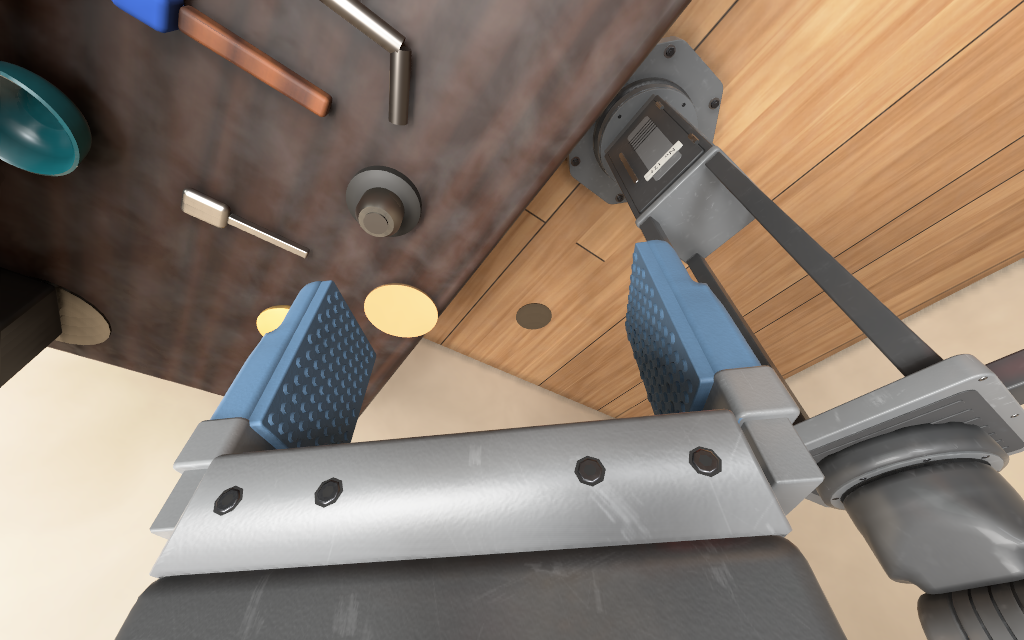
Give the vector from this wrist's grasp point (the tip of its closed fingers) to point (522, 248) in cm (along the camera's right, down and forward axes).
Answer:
(4.2, -23.2, 112.7)

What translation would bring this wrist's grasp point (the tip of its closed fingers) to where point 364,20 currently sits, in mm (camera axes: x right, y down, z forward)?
(-98, -210, 141)

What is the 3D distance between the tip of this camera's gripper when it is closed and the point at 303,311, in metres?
0.057

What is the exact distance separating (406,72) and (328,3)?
6.2cm

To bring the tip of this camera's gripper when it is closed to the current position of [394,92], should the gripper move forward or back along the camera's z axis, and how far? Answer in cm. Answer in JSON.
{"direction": "forward", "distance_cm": 17.3}

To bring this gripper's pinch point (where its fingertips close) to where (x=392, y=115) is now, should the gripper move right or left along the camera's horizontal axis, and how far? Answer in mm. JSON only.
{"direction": "left", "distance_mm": 92}

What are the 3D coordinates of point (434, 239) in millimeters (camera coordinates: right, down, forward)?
(-85, -89, 418)

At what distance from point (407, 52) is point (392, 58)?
0.013m

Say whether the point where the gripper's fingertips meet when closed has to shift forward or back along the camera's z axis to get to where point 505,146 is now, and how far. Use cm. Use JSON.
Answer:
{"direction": "forward", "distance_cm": 22.0}

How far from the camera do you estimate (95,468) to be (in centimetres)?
78.3

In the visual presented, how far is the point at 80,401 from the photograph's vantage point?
83.0 centimetres

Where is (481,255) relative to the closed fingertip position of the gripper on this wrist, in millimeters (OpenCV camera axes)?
(-27, -69, 305)

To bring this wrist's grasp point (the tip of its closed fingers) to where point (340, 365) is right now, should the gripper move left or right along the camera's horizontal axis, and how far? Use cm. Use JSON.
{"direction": "left", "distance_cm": 4.7}

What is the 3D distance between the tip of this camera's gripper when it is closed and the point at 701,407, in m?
0.073

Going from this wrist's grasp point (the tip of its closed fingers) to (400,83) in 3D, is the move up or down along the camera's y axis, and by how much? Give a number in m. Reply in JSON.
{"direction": "up", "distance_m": 0.182}

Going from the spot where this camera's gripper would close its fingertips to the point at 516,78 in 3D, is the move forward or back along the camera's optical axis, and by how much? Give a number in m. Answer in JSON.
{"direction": "forward", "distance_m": 0.182}

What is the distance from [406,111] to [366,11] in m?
0.067

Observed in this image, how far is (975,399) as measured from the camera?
11.16 inches

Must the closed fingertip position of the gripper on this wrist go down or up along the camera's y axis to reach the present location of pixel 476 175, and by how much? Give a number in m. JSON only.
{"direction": "up", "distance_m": 0.135}

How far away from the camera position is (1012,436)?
1.071 ft
